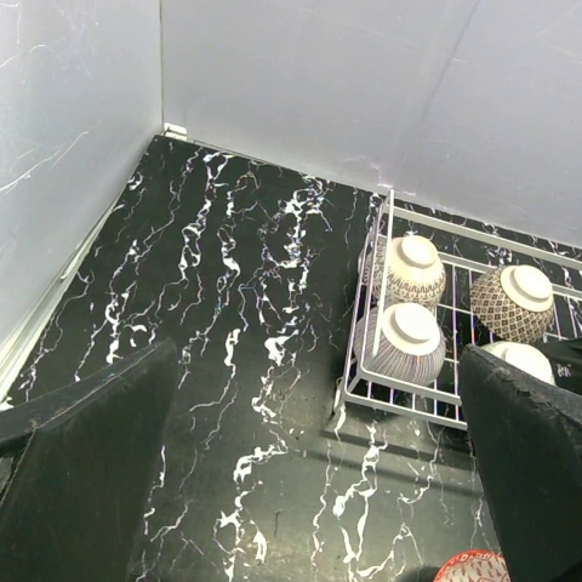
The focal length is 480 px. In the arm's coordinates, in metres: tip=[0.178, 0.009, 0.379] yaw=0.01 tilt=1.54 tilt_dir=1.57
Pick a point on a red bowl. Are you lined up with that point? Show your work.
Red bowl: pixel (474, 564)
Spot straight below the gripper: (218, 557)
Error right in the picture ≈ 0.237 m
Error up in the picture ≈ -0.001 m
Picture right, in the arm's axes = (cos(yaw), sin(yaw)) = (cos(0.01), sin(0.01)) = (1.000, 0.010)
Picture up, in the arm's axes = (-sin(yaw), cos(yaw)) = (-0.010, 1.000)
Move = error right × picture right + error up × picture up = 0.237 × (1.000, 0.010) + (-0.001) × (-0.010, 1.000) = (0.237, 0.001) m
Target = tip + move = (0.178, 0.009) + (0.237, 0.001) = (0.415, 0.010) m
Length of the move = √(0.237² + 0.001²) = 0.237 m
Lined up (within 0.02 m)? 0.237 ≥ 0.02, so no
